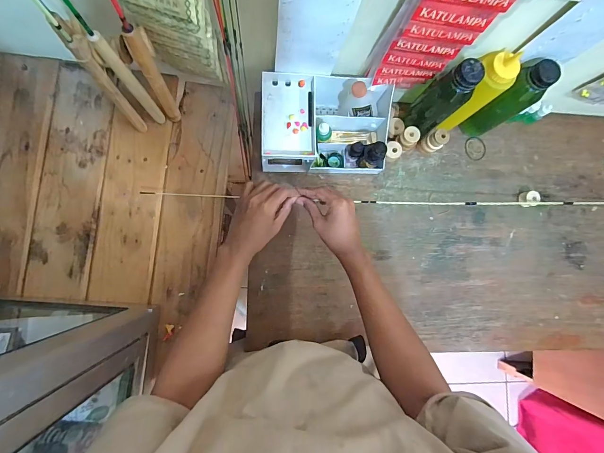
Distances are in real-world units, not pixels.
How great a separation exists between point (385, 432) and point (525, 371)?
1356mm

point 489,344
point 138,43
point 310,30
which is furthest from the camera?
point 489,344

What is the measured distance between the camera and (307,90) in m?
0.558

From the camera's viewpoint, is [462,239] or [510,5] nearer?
[510,5]

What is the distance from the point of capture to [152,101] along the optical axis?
46.8 cm

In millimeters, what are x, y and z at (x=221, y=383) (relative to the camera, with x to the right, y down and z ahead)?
(-87, 169, 349)

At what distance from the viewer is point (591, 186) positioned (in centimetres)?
69.6

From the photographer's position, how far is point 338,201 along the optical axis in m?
0.482

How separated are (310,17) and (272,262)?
389 mm

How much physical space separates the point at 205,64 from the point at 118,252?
0.307m

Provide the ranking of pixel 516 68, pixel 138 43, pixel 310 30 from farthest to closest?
1. pixel 516 68
2. pixel 310 30
3. pixel 138 43

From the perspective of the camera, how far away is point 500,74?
19.26 inches

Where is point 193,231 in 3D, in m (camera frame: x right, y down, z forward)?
(-0.173, 0.009, 0.514)

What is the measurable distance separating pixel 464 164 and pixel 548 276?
0.293m

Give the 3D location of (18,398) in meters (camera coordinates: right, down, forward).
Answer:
(-0.196, 0.119, 0.224)

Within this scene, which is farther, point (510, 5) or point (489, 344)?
point (489, 344)

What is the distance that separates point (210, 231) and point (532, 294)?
0.651 m

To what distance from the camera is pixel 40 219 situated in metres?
0.490

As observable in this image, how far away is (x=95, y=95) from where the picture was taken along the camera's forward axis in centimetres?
51.4

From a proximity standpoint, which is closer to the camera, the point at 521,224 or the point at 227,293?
the point at 227,293

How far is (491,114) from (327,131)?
301mm

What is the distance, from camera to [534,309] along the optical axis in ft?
2.188

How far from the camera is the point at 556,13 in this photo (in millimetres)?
427
